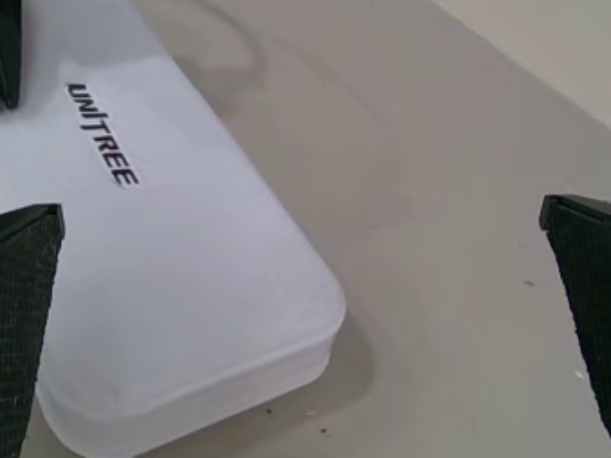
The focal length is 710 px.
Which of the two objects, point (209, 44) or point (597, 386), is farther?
point (209, 44)

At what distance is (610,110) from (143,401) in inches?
12.43

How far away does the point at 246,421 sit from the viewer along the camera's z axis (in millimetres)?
210

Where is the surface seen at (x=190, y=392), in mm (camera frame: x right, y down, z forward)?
(-30, 42, 185)

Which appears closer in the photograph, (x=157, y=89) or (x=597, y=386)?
(x=597, y=386)

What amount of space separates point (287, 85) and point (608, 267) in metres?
0.26

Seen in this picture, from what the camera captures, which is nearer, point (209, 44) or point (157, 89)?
point (157, 89)

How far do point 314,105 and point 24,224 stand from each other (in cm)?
25.0

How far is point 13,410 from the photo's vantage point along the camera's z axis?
0.267 feet

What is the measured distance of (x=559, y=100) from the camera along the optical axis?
0.39 metres

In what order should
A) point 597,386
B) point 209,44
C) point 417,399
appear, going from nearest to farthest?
point 597,386 < point 417,399 < point 209,44

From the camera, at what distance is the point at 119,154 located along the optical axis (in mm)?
238

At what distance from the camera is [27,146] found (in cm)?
23.2

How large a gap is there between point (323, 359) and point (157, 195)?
74 millimetres

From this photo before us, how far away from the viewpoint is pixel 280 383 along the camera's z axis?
0.21 m

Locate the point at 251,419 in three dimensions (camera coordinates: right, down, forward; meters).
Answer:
(-0.016, 0.055, 0.210)

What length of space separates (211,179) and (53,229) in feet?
0.46

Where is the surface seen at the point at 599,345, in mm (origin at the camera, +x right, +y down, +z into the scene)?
(36, 14, 91)

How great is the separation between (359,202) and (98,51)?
12.1 cm

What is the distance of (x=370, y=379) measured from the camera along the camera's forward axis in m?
0.23

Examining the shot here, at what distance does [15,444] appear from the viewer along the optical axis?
0.273 ft

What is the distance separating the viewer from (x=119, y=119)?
0.822 ft

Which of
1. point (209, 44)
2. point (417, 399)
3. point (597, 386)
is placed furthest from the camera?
point (209, 44)
